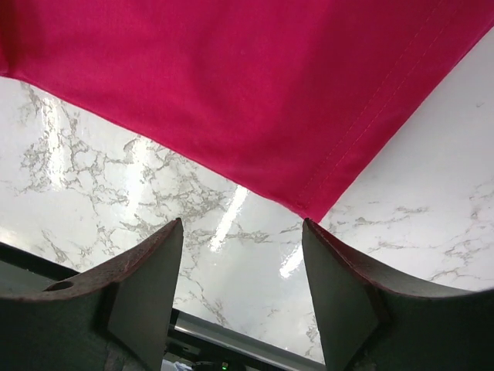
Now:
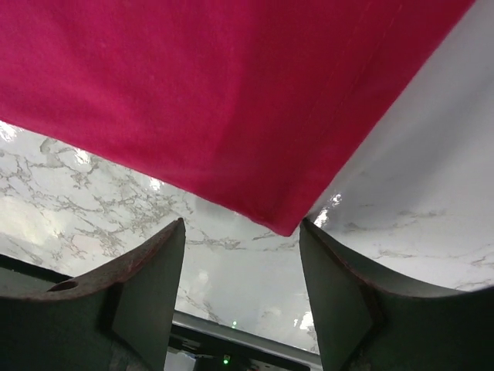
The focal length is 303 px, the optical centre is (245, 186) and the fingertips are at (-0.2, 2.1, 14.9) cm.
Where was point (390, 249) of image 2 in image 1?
[387, 241]
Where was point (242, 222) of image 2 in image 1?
[275, 216]
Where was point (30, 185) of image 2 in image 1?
[97, 179]
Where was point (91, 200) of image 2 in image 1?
[148, 194]
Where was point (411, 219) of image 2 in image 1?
[404, 214]
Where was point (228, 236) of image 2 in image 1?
[260, 230]
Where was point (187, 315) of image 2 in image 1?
[193, 318]
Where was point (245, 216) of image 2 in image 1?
[285, 207]
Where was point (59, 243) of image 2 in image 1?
[94, 238]
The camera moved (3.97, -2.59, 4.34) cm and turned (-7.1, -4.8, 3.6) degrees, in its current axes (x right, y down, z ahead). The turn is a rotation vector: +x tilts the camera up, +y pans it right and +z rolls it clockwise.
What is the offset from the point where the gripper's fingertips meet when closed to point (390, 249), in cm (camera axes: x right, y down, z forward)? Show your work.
Same point in image 1: (387, 241)
Lens distortion: small
Without the rotation = (387, 241) rotated by (7.1, 4.8, -3.6) degrees = (419, 194)
Disparity in y = 194 − 249 = -55 px
Pixels from centre = 194 − 186 = 8 px
Depth = (focal length × move down − pixels from centre × move ahead) ÷ disparity = (303 × (-2.59) − 8 × 4.34) ÷ (-55) = (-784.77 − 34.72) ÷ (-55) = -819.49 ÷ (-55) = 14.9 cm
Right of the camera = (x − centre x) × depth ÷ focal length = (390 − 245) × 14.9 ÷ 303 = 7.1 cm
Down from the camera = (y − centre y) × depth ÷ focal length = (249 − 186) × 14.9 ÷ 303 = 3.1 cm
Offset = (right, down, depth) − fingertips = (7.1, 3.1, 14.9) − (-0.2, 2.1, 14.9) = (7.3, 1.0, 0.0) cm
Between the fingers? no
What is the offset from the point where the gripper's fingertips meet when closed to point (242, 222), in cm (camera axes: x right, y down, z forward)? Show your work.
Same point in image 1: (275, 216)
Lens distortion: small
Without the rotation = (275, 216) rotated by (7.1, 4.8, -3.6) degrees = (301, 176)
Disparity in x = 301 − 242 = 59 px
Pixels from centre = 301 − 245 = 56 px
Depth = (focal length × move right − pixels from centre × move ahead) ÷ disparity = (303 × 3.97 − 56 × 4.34) ÷ 59 = (1202.91 − 243.04) ÷ 59 = 959.87 ÷ 59 = 16.3 cm
Right of the camera = (x − centre x) × depth ÷ focal length = (242 − 245) × 16.3 ÷ 303 = -0.2 cm
Down from the camera = (y − centre y) × depth ÷ focal length = (222 − 186) × 16.3 ÷ 303 = 1.9 cm
Offset = (right, down, depth) − fingertips = (-0.2, 1.9, 16.3) − (-0.2, 2.1, 14.9) = (0.0, -0.2, 1.4) cm
Between the fingers? maybe
